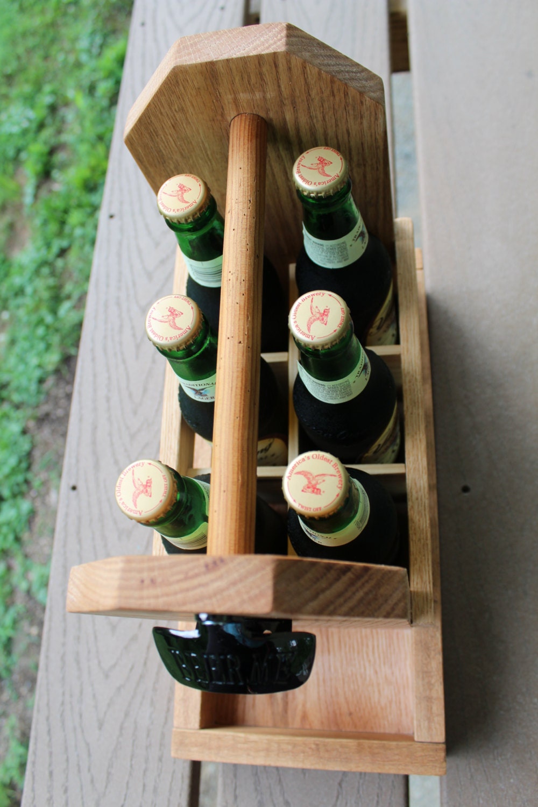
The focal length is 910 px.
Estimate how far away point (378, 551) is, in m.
0.463
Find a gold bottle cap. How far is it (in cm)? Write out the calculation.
Location: (315, 484)
Endpoints: (298, 513), (331, 454)
Span in the image = sqrt((331 - 298)**2 + (513 - 454)**2) = 68 px
Physical span ~ 2.9 cm
Depth = focal length * physical span / span in the image = 910 * 2.9 / 68 = 38.8 cm
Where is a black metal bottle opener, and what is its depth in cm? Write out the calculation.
Location: (237, 655)
Endpoints: (158, 650), (313, 658)
Span in the image = sqrt((313 - 158)**2 + (658 - 650)**2) = 155 px
Physical span ~ 6.4 cm
Depth = focal length * physical span / span in the image = 910 * 6.4 / 155 = 37.6 cm
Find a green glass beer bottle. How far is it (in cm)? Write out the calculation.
Location: (342, 246)
Endpoints: (305, 153), (380, 343)
Span in the image = sqrt((380 - 305)**2 + (343 - 153)**2) = 204 px
Physical span ~ 10.3 cm
Depth = focal length * physical span / span in the image = 910 * 10.3 / 204 = 45.9 cm
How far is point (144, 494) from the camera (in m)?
0.393
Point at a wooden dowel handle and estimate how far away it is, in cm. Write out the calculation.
Location: (240, 342)
Endpoints: (230, 552), (246, 113)
Span in the image = sqrt((246 - 230)**2 + (552 - 113)**2) = 439 px
Physical span ~ 19.4 cm
Depth = focal length * physical span / span in the image = 910 * 19.4 / 439 = 40.2 cm
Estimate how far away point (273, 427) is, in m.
0.512
